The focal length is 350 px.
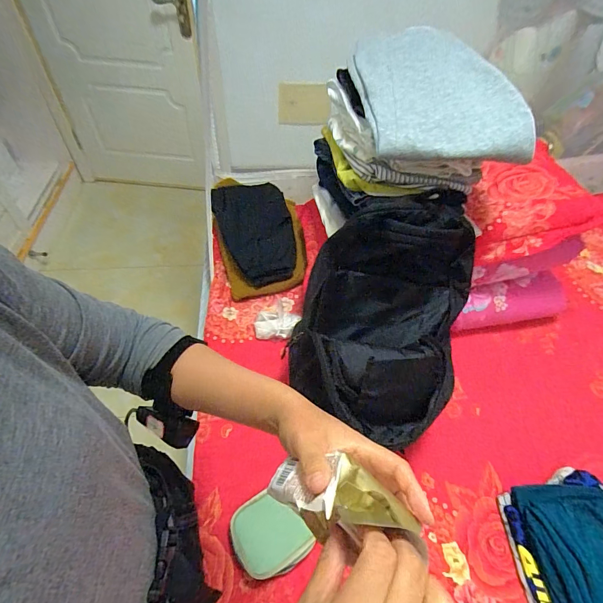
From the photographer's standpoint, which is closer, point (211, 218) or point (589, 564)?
point (589, 564)

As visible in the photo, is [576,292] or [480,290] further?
[576,292]

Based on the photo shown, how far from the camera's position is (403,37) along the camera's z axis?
0.812 metres

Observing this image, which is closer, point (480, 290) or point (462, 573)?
point (462, 573)

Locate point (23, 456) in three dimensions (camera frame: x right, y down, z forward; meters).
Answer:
(-0.165, 0.092, 0.208)

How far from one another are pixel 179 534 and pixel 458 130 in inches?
28.03

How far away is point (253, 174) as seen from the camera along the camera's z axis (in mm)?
1275

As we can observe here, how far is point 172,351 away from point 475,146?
0.580 meters

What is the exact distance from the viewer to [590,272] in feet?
3.640

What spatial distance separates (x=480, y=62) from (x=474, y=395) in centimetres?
74.0

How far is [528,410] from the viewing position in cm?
85.2

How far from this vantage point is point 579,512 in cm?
65.8

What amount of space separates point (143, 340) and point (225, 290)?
0.624m

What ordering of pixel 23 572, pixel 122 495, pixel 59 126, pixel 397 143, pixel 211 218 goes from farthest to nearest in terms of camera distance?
1. pixel 59 126
2. pixel 211 218
3. pixel 397 143
4. pixel 122 495
5. pixel 23 572

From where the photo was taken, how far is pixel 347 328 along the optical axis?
78.2cm

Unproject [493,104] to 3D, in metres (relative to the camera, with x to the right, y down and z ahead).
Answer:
(0.346, -0.355, 0.632)

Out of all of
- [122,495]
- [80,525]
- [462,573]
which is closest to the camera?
[80,525]

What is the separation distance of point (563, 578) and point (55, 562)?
2.610ft

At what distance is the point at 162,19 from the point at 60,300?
5.578ft

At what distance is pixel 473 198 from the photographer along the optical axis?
875mm

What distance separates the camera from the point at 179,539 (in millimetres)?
378

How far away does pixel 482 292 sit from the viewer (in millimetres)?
891

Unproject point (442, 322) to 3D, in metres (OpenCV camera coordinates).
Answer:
(0.309, 0.046, 0.766)
